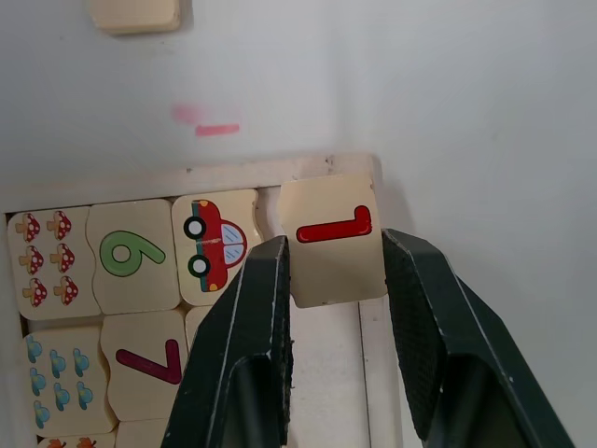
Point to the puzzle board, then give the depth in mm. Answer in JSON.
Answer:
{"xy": [234, 176], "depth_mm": 115}

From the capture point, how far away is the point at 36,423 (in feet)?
0.395

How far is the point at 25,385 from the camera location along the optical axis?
121mm

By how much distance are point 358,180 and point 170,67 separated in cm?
7.2

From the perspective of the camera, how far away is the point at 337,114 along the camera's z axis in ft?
0.375

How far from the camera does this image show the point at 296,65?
0.376ft

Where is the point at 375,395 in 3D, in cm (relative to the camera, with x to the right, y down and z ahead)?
(2.4, 5.4, 11.2)

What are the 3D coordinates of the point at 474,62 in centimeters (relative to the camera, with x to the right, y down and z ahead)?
(5.5, -4.9, 11.1)

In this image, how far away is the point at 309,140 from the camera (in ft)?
0.376

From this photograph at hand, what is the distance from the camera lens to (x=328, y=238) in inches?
3.90

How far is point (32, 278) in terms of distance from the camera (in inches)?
4.68

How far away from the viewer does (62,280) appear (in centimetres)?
11.8

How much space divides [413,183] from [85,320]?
0.375 ft

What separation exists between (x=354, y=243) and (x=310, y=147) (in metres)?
0.035

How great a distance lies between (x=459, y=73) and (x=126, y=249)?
0.119m
